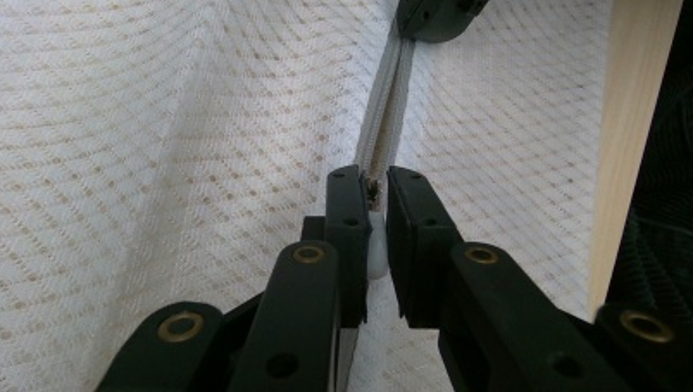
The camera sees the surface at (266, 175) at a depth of 0.123 m.
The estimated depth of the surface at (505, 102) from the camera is 0.147 m.
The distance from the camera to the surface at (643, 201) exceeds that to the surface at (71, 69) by 0.095 m.
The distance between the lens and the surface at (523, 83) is 0.151 m.
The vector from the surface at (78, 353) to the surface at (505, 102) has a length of 0.165 m.
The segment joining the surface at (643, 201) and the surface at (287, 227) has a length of 0.210 m.
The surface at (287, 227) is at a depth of 0.121 m.
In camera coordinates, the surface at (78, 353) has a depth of 0.102 m.
